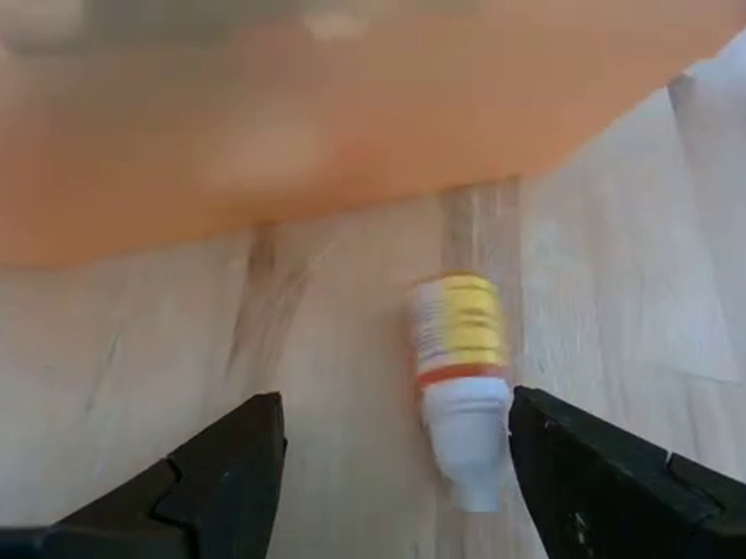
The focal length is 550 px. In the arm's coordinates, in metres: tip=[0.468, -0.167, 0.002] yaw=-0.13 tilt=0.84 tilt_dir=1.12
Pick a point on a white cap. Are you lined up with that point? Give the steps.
White cap: pixel (475, 463)
Where the gripper would land if lowered vertically: (377, 413)
Gap right in the image ≈ 0.016 m
Gap up in the image ≈ -0.011 m
Image right, in the arm's axes = (cos(yaw), sin(yaw)) = (cos(-0.13), sin(-0.13)) = (0.992, -0.130)
Image up, in the arm's axes = (-sin(yaw), cos(yaw)) = (0.130, 0.992)
Move = gap right * image right + gap up * image up = 0.016 * (0.992, -0.130) + (-0.011) * (0.130, 0.992) = (0.014, -0.013) m
Target = tip + move = (0.468, -0.167) + (0.014, -0.013) = (0.482, -0.180) m
Length of the move = sqrt(0.014^2 + (-0.013)^2) = 0.019 m
Lined up (within 0.02 m)? 0.019 < 0.02, so yes
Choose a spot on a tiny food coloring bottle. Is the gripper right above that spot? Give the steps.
Tiny food coloring bottle: pixel (460, 364)
Where the gripper would land if lowered vertically: (377, 413)
Gap right in the image ≈ 0.012 m
Gap up in the image ≈ 0.008 m
Image right, in the arm's axes = (cos(yaw), sin(yaw)) = (cos(-0.13), sin(-0.13)) = (0.992, -0.130)
Image up, in the arm's axes = (-sin(yaw), cos(yaw)) = (0.130, 0.992)
Move = gap right * image right + gap up * image up = 0.012 * (0.992, -0.130) + 0.008 * (0.130, 0.992) = (0.013, 0.006) m
Target = tip + move = (0.468, -0.167) + (0.013, 0.006) = (0.481, -0.161) m
Length of the move = sqrt(0.013^2 + 0.006^2) = 0.014 m
Lined up (within 0.02 m)? 0.014 < 0.02, so yes
